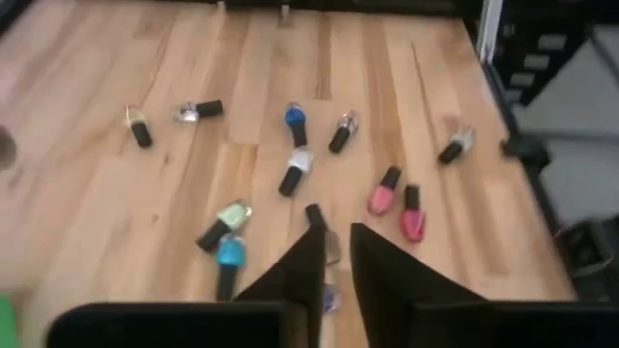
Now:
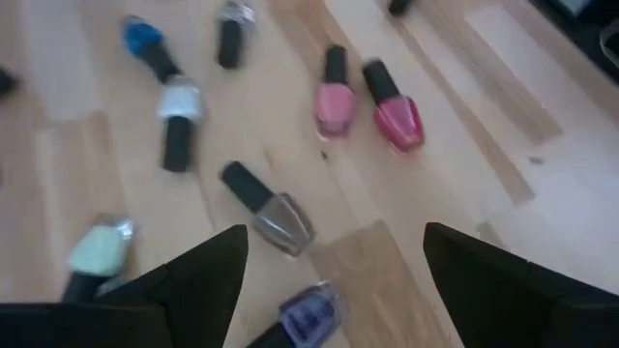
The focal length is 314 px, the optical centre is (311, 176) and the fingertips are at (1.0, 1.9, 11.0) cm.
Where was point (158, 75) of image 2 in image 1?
[295, 140]
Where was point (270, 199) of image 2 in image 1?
[326, 232]
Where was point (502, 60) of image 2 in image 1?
[495, 218]
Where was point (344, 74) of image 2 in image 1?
[395, 185]
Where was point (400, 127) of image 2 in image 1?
[411, 227]
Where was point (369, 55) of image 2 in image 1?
[414, 181]
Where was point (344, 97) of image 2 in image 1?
[388, 197]
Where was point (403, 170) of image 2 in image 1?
[404, 250]
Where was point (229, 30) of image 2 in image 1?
[341, 133]
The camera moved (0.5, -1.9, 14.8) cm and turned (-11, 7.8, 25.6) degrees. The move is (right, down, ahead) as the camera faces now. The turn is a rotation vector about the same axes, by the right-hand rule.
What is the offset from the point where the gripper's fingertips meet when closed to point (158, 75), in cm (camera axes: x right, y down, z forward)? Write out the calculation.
In image 1: (295, 140)
Lens distortion: small
With the camera's turn undone = (295, 140) rotated by (11, -7.8, -25.6) degrees = (223, 98)
Shift in x = 223 - 158 = 65 px
Pixels from centre = 223 - 311 = -88 px
Depth = (focal length * move right - pixels from centre * move ahead) / shift = (314 * 0.5 - (-88) * 14.8) / 65 = (157 - (-1302.4)) / 65 = 1459.4 / 65 = 22.5 cm
Right of the camera: about -11.1 cm
Down from the camera: about -7.3 cm
Offset = (right, down, depth) - fingertips = (-11.1, -7.3, 22.5) - (1.0, 1.9, 11.0) = (-12.1, -9.2, 11.5) cm
Between the fingers? no
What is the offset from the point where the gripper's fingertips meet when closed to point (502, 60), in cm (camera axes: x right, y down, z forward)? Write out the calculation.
In image 1: (495, 218)
Lens distortion: small
With the camera's turn undone = (495, 218) rotated by (11, -7.8, -25.6) degrees = (432, 88)
Shift in x = 432 - 502 = -70 px
Pixels from centre = 432 - 311 = 121 px
Depth = (focal length * move right - pixels from centre * move ahead) / shift = (314 * 0.5 - 121 * 14.8) / (-70) = (157 - 1790.8) / (-70) = -1633.8 / (-70) = 23.3 cm
Right of the camera: about 14.3 cm
Down from the camera: about -8.8 cm
Offset = (right, down, depth) - fingertips = (14.3, -8.8, 23.3) - (1.0, 1.9, 11.0) = (13.3, -10.7, 12.3) cm
Between the fingers? no
